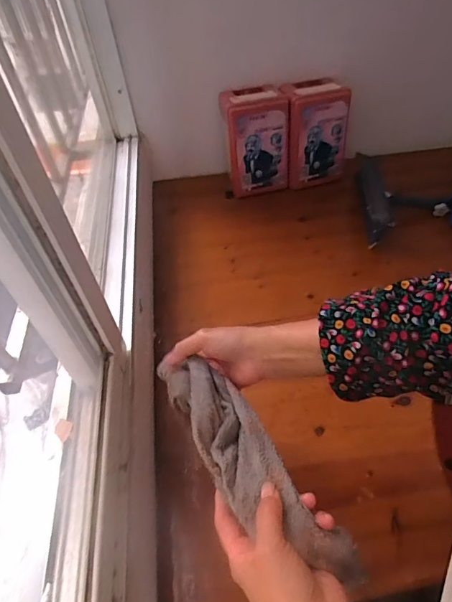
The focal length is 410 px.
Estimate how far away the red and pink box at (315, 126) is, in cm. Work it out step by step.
Edges: (315, 79), (324, 183)
Physical size ≈ 24.5 cm
Size in pixels = sqrt((324 - 315)^2 + (183 - 79)^2) = 104 px
Distance = focal length * physical size / size in pixels = 410 * 24.5 / 104 = 96.6 cm
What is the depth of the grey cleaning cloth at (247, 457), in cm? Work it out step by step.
Edges: (181, 363), (350, 584)
Physical size ≈ 25.7 cm
Size in pixels = sqrt((350 - 181)^2 + (584 - 363)^2) = 278 px
Distance = focal length * physical size / size in pixels = 410 * 25.7 / 278 = 37.9 cm
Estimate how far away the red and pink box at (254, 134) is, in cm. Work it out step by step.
Edges: (252, 86), (267, 191)
Physical size ≈ 24.8 cm
Size in pixels = sqrt((267 - 252)^2 + (191 - 86)^2) = 106 px
Distance = focal length * physical size / size in pixels = 410 * 24.8 / 106 = 95.9 cm
